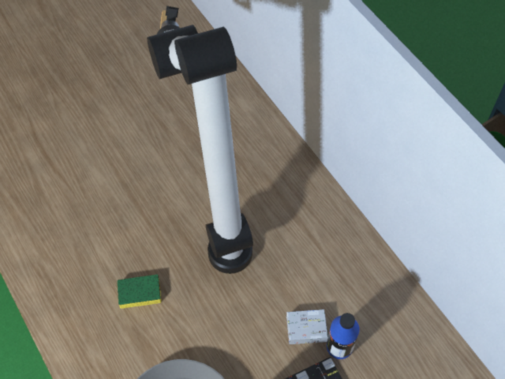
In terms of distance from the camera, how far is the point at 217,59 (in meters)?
1.230

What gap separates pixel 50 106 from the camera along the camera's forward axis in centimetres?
196.4

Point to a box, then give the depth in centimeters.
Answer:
(306, 327), 161.6 centimeters

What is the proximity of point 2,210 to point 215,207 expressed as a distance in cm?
58.6

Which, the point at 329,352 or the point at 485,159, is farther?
the point at 329,352

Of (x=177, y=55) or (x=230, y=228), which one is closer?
(x=177, y=55)

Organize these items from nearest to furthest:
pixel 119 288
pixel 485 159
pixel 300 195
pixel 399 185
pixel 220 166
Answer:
pixel 485 159 → pixel 220 166 → pixel 399 185 → pixel 119 288 → pixel 300 195

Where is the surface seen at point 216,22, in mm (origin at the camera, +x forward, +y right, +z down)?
(2069, -100, -464)

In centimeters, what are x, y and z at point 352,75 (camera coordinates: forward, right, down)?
(151.6, 20.4, -23.2)

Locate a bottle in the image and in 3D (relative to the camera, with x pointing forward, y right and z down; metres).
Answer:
(342, 336), at (1.510, 0.183, 0.299)

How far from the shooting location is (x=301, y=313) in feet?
5.355

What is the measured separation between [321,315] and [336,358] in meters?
0.096

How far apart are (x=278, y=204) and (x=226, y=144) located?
1.462 feet

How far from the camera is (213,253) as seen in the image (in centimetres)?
170.3

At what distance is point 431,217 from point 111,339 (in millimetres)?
735

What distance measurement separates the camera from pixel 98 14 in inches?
84.12

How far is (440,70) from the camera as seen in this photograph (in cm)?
319.4

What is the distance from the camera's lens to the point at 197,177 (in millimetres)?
1851

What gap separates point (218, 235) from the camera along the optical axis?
161.6 centimetres
